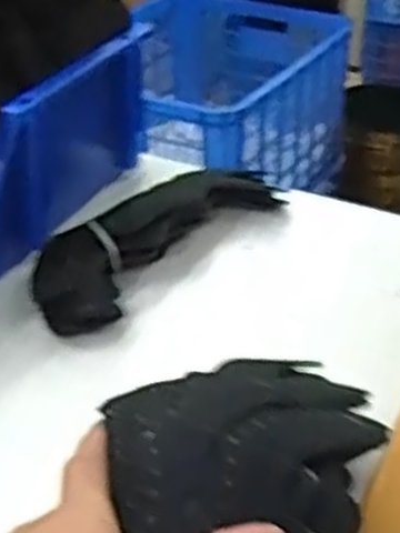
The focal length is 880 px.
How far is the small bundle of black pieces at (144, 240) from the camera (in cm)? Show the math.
Opposite edges: (37, 306), (263, 174)
Physical size ≈ 18.4 cm
Size in the image = sqrt((263 - 37)^2 + (306 - 174)^2) = 262 px
Depth = focal length * physical size / size in the image = 880 * 18.4 / 262 = 61.8 cm
